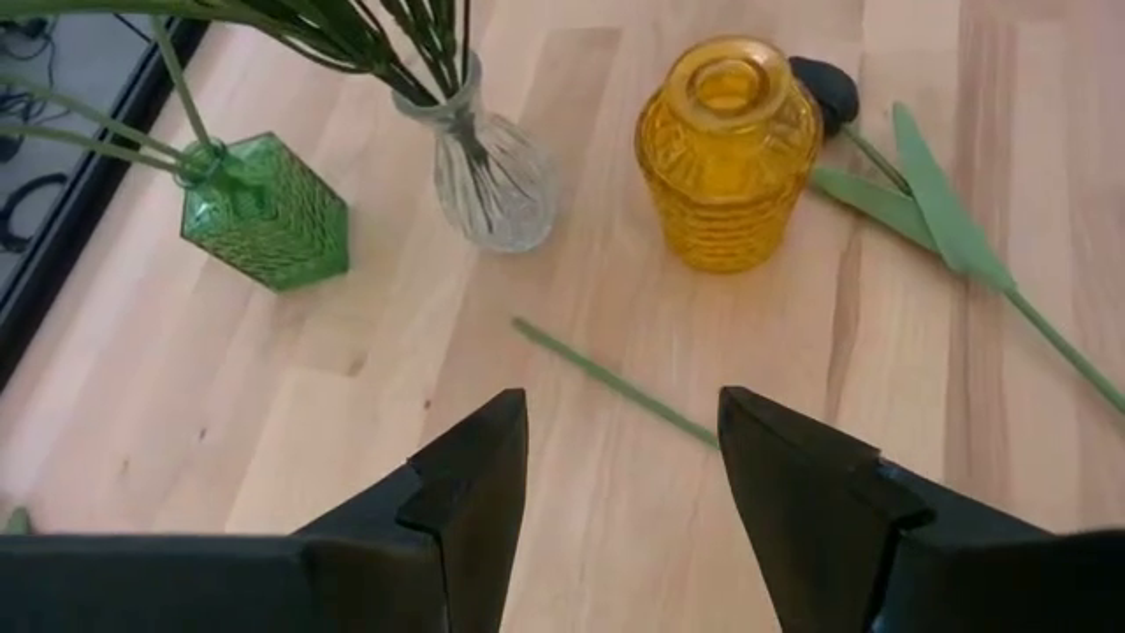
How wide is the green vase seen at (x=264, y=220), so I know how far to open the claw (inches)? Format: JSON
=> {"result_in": 3}
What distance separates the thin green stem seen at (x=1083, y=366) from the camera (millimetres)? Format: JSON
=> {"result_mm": 231}
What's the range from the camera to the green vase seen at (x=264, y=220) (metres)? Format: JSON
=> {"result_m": 0.28}
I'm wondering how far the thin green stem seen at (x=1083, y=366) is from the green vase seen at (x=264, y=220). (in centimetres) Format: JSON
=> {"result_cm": 37}
